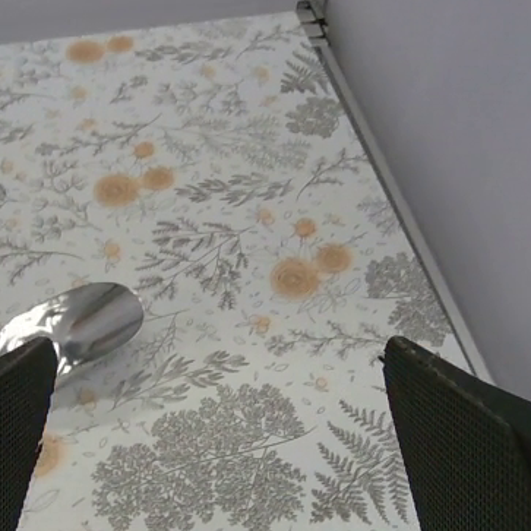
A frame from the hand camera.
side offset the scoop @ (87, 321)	92 mm to the left
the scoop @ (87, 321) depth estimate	391 mm
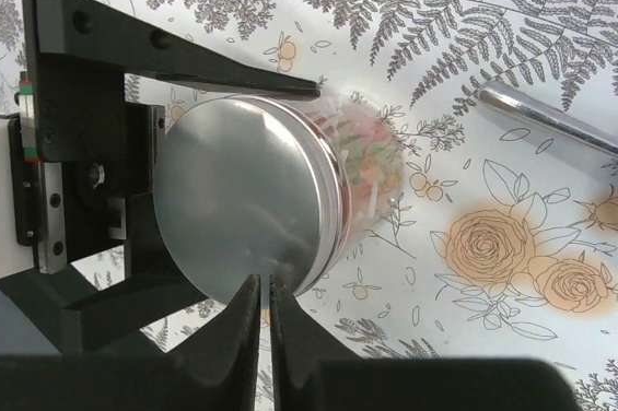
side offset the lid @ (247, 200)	7 mm to the left
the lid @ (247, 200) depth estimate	166 mm
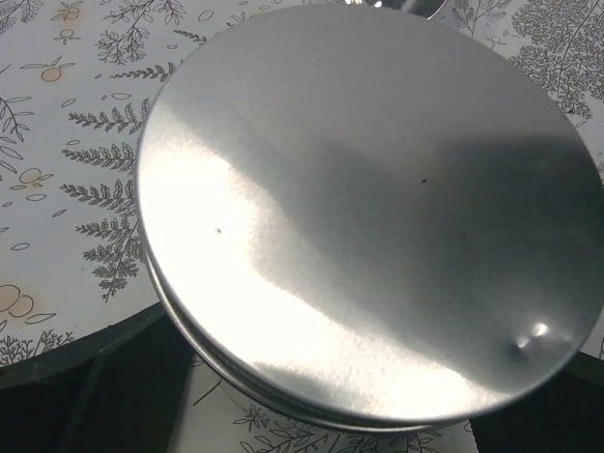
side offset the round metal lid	10 mm to the right
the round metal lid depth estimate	68 mm
